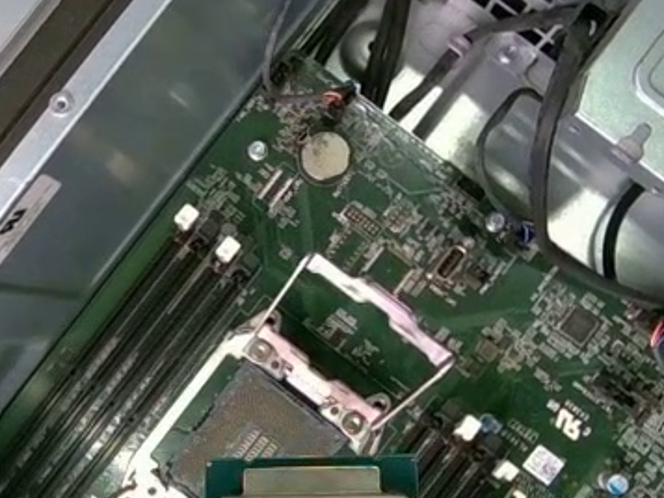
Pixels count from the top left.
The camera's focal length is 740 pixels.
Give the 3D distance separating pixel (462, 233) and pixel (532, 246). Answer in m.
0.029 m
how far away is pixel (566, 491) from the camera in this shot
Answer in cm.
29.8 cm
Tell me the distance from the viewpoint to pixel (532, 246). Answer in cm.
30.7 cm
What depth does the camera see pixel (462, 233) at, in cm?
30.7 cm
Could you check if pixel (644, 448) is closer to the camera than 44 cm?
Yes
